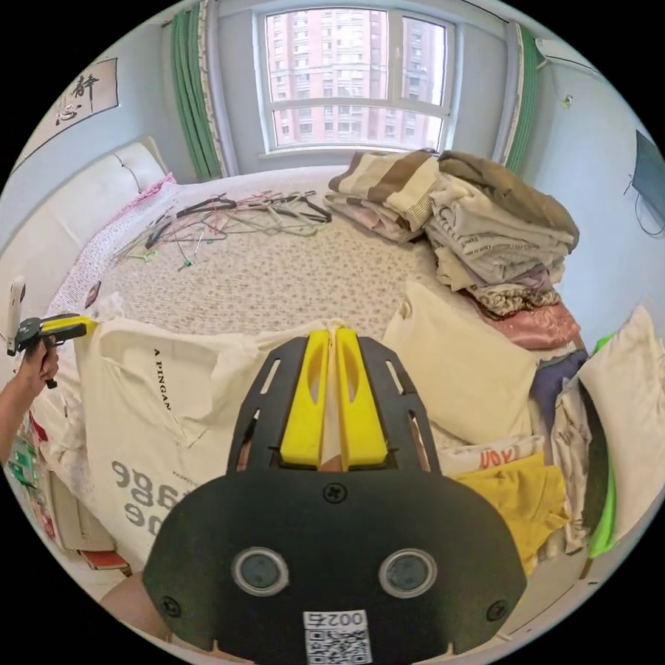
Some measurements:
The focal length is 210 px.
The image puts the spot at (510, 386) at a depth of 258 mm.
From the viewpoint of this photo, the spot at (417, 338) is 320 mm away.
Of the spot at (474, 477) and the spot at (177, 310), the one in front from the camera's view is the spot at (474, 477).
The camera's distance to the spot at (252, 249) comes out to 582 mm.
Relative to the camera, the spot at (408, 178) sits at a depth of 474 mm.
